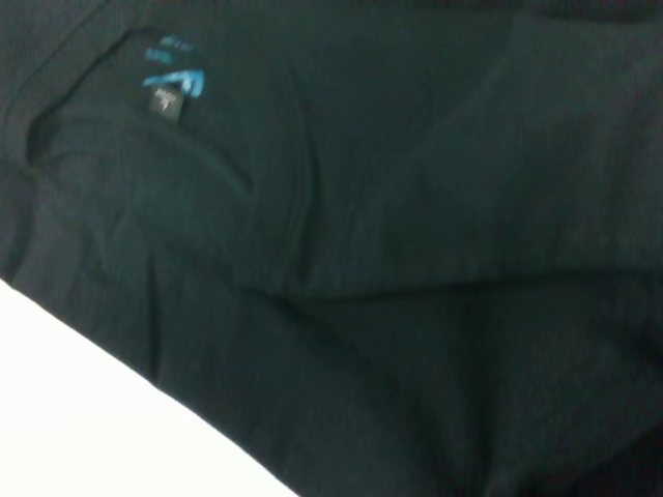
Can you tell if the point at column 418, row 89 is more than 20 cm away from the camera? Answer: yes
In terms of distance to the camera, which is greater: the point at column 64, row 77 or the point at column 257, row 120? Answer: The point at column 64, row 77.
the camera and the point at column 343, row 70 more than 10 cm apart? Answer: yes
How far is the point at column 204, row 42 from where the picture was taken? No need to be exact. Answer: Roughly 30 cm.
